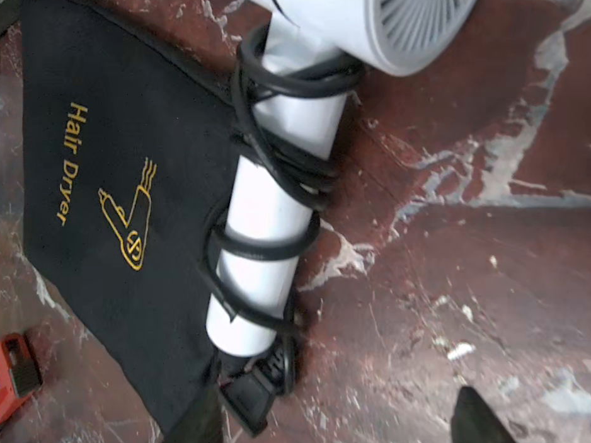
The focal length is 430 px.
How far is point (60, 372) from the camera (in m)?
0.378
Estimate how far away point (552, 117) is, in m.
0.136
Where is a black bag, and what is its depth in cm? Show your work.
Position in the image: (128, 113)
Opposite edges: (128, 24), (132, 386)
Size in the image = √((132 - 128)² + (386 - 24)²) = 362 px
Actual size ≈ 22.0 cm
Depth = focal length · actual size / size in the image = 430 · 22.0 / 362 = 26.1 cm
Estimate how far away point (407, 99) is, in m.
0.165
